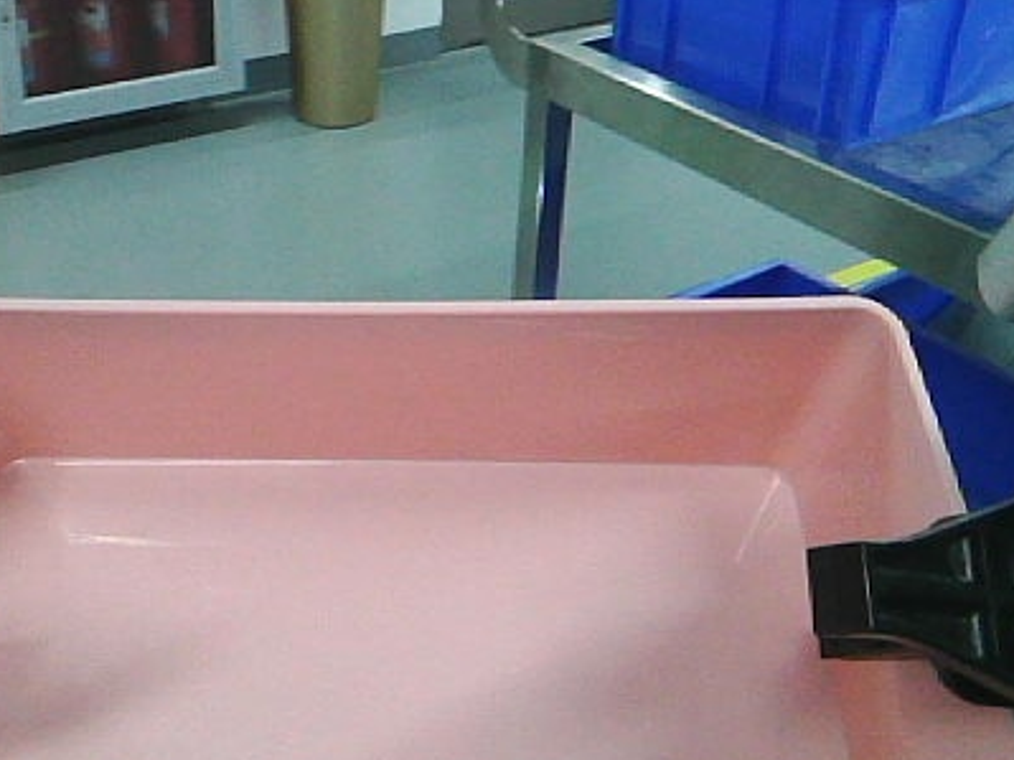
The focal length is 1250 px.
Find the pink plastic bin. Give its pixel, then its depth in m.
(247, 585), 0.449 m
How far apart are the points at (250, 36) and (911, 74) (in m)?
2.317
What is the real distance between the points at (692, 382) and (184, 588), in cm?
19.3
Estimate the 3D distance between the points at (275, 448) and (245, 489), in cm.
2.0
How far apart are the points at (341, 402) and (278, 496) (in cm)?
5.2
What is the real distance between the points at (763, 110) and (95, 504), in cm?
94.0
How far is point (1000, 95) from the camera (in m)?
1.260
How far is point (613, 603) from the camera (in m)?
0.441
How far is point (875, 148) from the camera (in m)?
1.178
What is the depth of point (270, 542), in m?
0.456
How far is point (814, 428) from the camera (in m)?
0.444
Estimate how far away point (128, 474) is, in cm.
47.4
